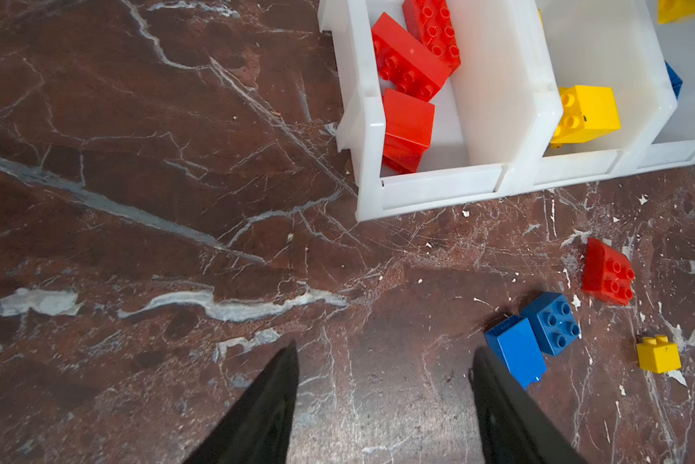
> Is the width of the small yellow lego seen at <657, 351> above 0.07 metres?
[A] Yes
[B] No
B
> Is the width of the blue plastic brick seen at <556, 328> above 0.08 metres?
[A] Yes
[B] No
B
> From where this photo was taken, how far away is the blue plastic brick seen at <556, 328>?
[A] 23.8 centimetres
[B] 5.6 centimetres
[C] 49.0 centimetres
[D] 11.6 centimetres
A
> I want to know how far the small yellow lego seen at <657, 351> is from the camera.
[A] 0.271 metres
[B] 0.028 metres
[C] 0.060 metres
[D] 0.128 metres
A
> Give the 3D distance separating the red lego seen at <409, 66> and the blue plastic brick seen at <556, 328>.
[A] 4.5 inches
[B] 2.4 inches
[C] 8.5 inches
C
